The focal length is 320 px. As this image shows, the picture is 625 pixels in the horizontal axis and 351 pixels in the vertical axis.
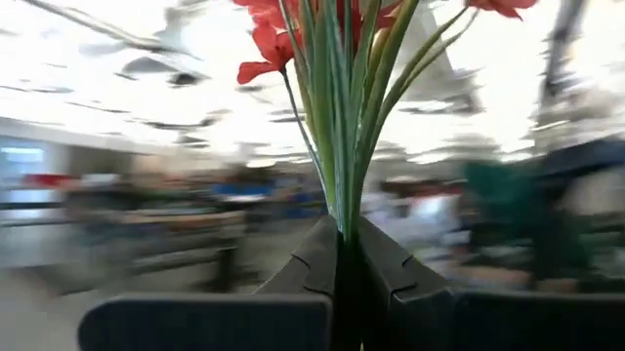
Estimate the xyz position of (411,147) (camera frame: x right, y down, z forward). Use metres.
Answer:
(1.190, -0.377, 3.882)

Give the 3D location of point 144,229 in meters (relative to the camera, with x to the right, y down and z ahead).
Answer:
(-2.083, 0.627, 3.847)

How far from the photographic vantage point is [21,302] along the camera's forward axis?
3.090 m

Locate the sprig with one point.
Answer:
(336,107)

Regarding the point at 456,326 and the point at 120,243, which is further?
the point at 120,243

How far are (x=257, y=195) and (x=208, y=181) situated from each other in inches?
27.84

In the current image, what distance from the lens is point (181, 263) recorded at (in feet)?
12.626

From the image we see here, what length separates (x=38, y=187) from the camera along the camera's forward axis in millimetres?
3922

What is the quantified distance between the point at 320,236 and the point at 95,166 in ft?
16.490

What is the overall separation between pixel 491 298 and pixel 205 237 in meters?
4.304

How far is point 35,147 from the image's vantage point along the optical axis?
4.025 m

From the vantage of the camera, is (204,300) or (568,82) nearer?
(204,300)

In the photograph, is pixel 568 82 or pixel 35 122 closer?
pixel 568 82

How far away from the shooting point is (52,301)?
3.178m

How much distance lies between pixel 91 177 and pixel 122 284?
4.950 ft

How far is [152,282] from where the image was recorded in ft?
11.936

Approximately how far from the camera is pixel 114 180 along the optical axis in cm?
413.6

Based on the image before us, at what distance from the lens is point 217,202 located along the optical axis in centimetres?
436.1
